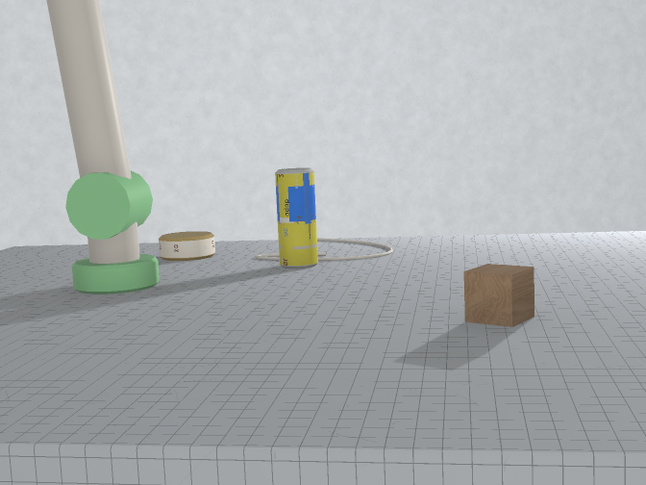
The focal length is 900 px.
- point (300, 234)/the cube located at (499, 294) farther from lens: Point (300, 234)
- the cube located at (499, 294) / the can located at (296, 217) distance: 429 millimeters
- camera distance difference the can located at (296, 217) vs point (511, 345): 442 millimeters
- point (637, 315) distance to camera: 864 millimeters
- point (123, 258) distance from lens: 1114 millimeters
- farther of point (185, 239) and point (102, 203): Point (185, 239)
